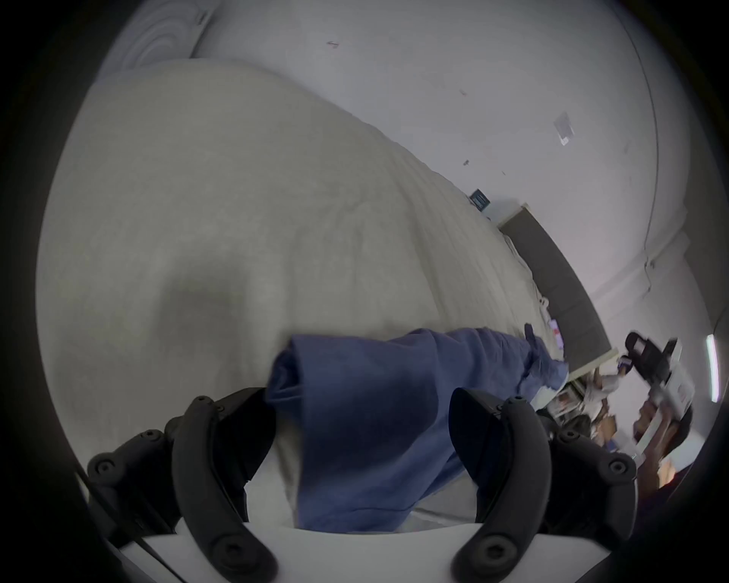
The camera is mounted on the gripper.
How far off is the spot at (534, 225) from whoever took this picture? 114.0 centimetres
Is distance camera to the spot at (466, 258) smaller than 20 centimetres? Return a boolean. false
I'm trying to tell which is farther from the camera, the spot at (372, 222) or the spot at (233, 315). the spot at (372, 222)
Which is closest to the camera between the spot at (371, 166) and the spot at (366, 148)? the spot at (371, 166)
